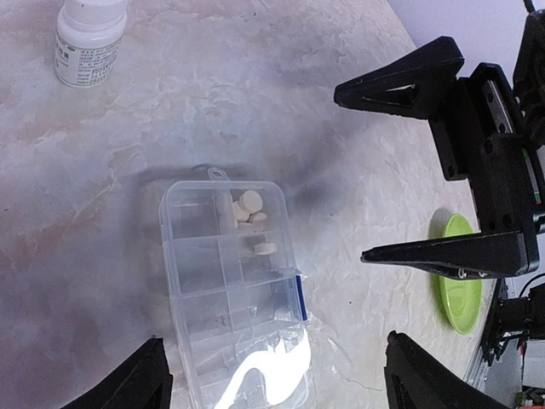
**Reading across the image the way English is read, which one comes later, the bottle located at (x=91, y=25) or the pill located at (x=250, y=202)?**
the pill

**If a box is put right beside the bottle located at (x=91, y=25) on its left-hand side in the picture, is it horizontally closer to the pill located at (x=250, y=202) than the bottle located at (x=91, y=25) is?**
no

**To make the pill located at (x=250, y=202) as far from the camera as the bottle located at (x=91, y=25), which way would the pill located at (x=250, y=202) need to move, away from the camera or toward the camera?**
toward the camera

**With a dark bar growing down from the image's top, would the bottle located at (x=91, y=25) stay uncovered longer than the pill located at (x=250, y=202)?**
no

